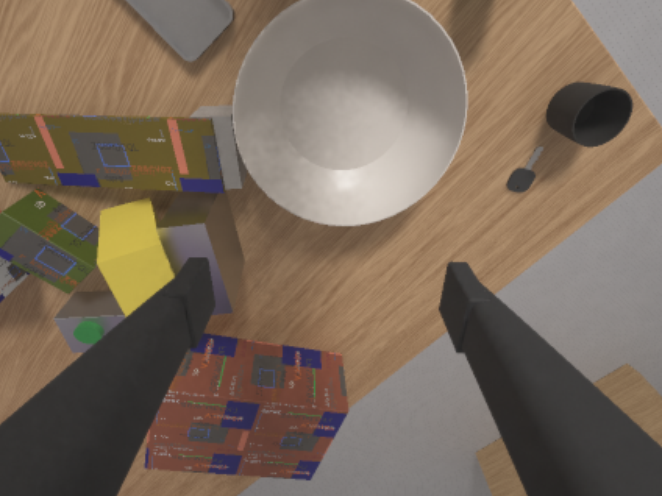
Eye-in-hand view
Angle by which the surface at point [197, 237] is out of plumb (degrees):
90
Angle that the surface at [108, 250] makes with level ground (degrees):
90
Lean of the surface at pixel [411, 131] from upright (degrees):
54
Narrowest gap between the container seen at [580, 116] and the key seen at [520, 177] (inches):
0.7
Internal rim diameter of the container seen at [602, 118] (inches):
2.0
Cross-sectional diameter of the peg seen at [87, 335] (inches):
1.1
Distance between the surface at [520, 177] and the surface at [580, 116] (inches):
3.1
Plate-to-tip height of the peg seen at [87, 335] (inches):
0.3
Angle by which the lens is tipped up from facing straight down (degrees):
35
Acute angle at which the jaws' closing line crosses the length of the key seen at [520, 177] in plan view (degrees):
75
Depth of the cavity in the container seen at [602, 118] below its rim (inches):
1.6
